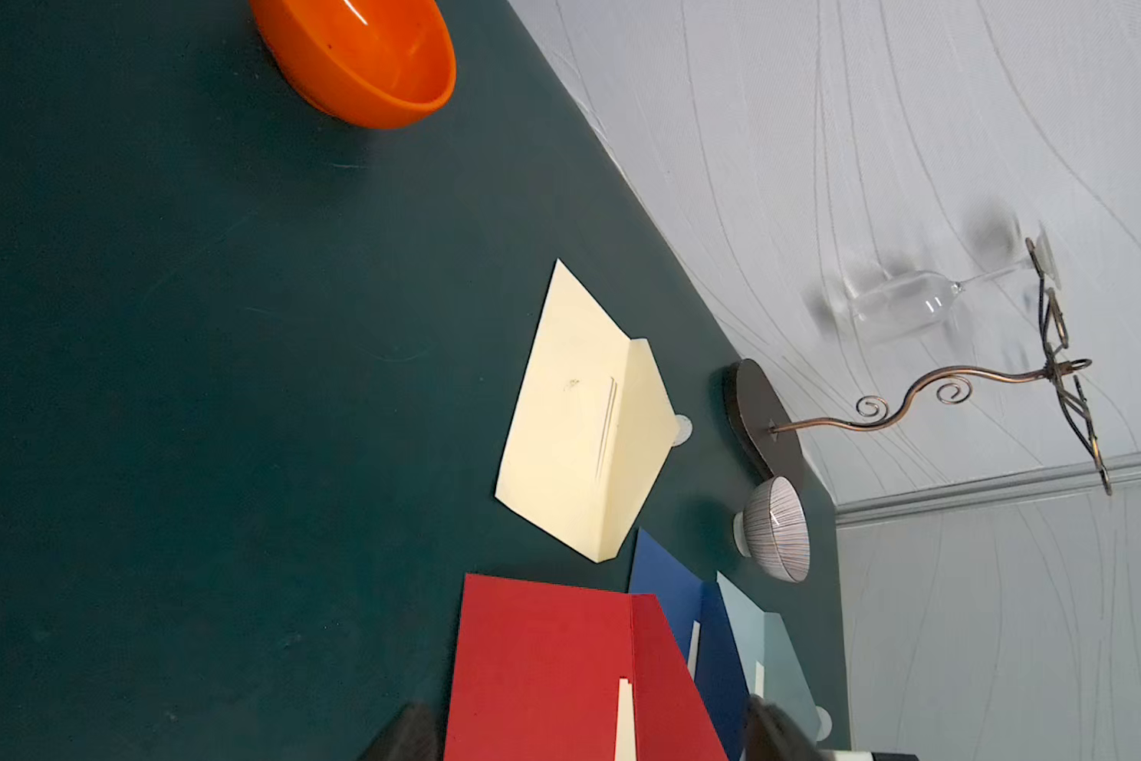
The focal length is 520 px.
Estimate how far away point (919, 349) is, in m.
0.689
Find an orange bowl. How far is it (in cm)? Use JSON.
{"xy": [363, 54], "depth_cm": 31.7}
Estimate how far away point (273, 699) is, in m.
0.220
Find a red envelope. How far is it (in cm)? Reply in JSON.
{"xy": [552, 645], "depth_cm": 32.8}
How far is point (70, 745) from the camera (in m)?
0.173
